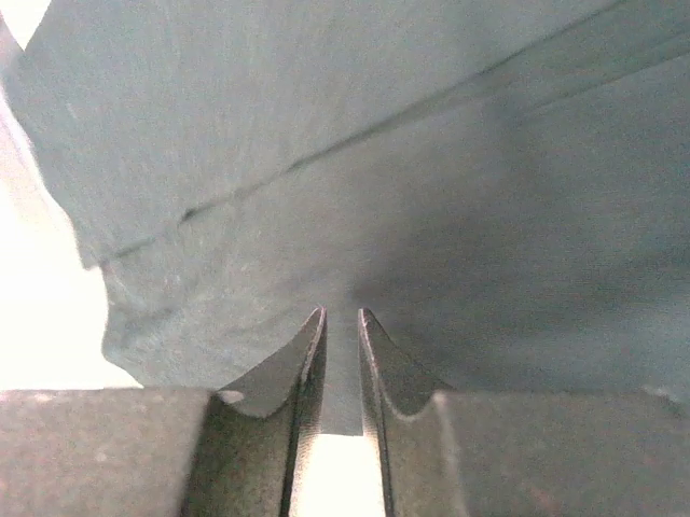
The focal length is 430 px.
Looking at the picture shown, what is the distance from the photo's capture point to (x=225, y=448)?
0.138 feet

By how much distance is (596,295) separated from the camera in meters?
0.122

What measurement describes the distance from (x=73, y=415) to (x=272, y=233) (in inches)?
6.13

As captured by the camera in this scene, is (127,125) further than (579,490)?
Yes

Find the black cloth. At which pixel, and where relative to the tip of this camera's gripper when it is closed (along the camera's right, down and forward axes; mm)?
(410, 182), offset (23, -46, -6)

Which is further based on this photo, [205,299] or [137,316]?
[137,316]

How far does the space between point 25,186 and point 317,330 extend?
0.308m

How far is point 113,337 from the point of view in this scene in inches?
12.27

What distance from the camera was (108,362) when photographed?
0.331 m

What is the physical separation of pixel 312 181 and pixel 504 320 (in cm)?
8.7

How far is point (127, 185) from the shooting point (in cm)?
23.7

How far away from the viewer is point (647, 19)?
0.098m

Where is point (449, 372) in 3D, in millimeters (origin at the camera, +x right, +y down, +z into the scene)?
(39, 41, 159)

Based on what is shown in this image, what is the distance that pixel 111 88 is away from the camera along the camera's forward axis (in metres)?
0.217

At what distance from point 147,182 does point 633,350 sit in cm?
22.7

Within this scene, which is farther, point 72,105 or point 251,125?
point 72,105

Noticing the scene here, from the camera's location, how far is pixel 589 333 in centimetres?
12.6

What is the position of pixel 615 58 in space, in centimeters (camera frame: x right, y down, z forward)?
(6.6, -5.0, 10.3)
